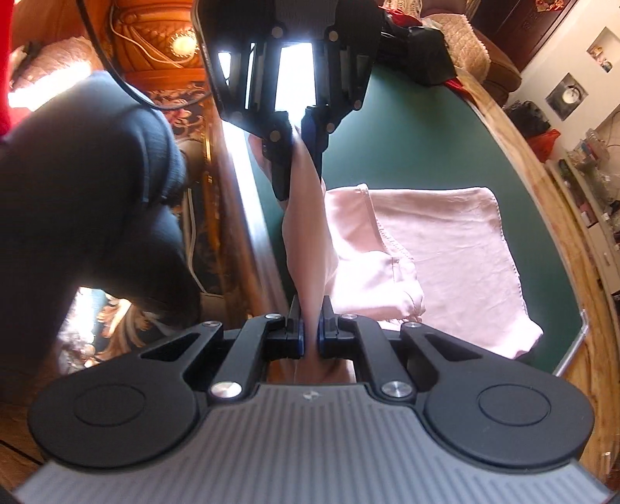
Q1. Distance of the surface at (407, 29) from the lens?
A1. approximately 47.2 cm

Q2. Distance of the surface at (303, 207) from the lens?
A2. approximately 13.7 cm

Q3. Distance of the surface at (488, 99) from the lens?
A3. approximately 68.6 cm

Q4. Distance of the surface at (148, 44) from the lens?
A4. approximately 76.2 cm

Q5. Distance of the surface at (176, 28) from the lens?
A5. approximately 76.2 cm

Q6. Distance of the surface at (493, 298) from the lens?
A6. approximately 27.2 cm

